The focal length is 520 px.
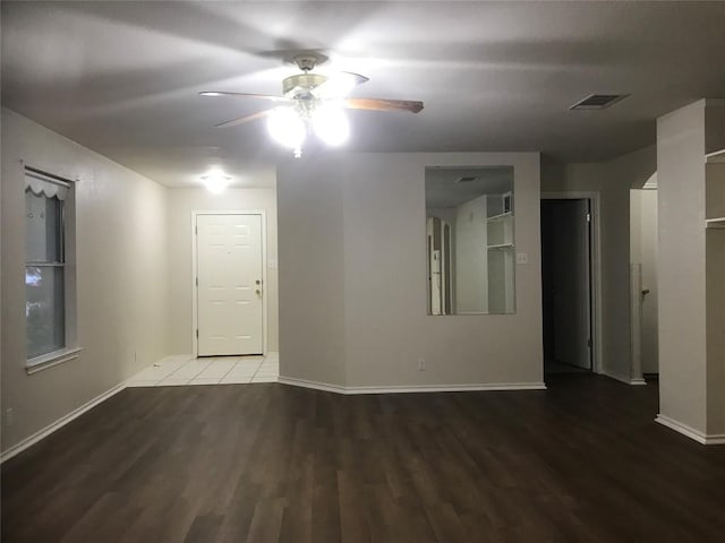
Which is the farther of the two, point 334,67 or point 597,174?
point 597,174

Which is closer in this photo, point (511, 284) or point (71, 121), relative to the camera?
point (71, 121)

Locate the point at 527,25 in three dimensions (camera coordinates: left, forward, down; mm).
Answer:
(-758, 2391, -1133)

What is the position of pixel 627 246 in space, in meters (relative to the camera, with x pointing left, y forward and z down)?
(-2.77, 5.45, -0.27)

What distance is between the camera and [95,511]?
8.78 ft

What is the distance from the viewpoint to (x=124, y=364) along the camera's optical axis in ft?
18.1

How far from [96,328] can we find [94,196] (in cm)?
123

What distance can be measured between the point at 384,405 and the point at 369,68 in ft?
9.48

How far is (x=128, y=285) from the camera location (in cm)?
570

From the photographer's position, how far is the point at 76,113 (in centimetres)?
363

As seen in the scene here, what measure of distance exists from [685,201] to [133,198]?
5.32 meters

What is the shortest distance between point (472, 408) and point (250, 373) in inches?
107

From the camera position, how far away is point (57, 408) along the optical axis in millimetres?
4039

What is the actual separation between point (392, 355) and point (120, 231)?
3121mm

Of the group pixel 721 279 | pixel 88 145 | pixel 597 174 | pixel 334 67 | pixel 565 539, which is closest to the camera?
pixel 565 539

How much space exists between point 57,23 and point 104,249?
309 cm

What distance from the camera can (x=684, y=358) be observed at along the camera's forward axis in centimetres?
378

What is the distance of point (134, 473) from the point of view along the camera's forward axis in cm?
317

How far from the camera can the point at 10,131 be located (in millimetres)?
3494

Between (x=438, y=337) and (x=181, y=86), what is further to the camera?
(x=438, y=337)

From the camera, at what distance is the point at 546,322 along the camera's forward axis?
700cm

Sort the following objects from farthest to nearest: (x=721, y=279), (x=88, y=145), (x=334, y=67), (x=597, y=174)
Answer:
(x=597, y=174) → (x=88, y=145) → (x=721, y=279) → (x=334, y=67)

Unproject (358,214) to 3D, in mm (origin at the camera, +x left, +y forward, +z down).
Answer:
(39, 5086, -559)
